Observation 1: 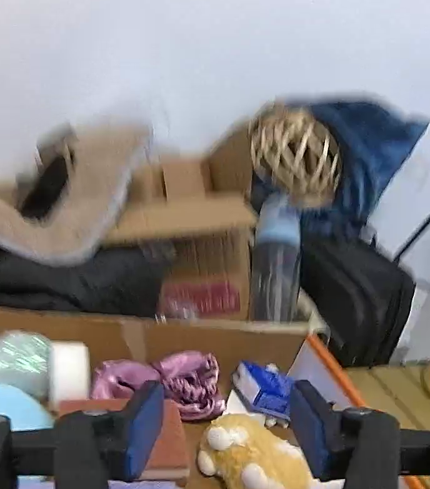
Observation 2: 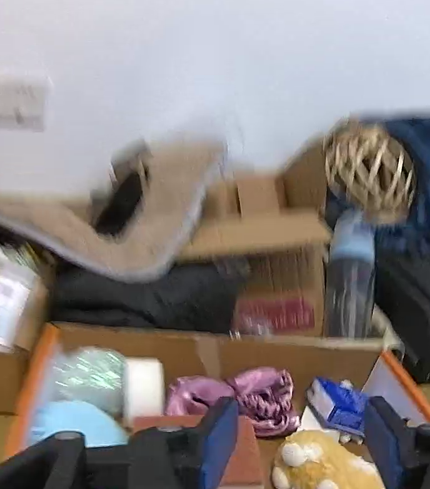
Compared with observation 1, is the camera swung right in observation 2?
no
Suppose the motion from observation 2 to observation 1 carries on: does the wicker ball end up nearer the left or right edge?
left
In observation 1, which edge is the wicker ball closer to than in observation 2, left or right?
left
